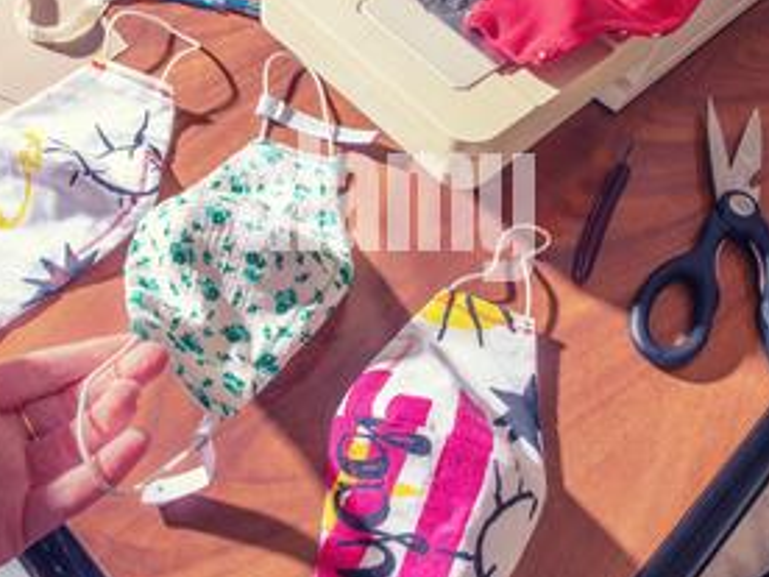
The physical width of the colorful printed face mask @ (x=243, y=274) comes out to 11.5 centimetres.
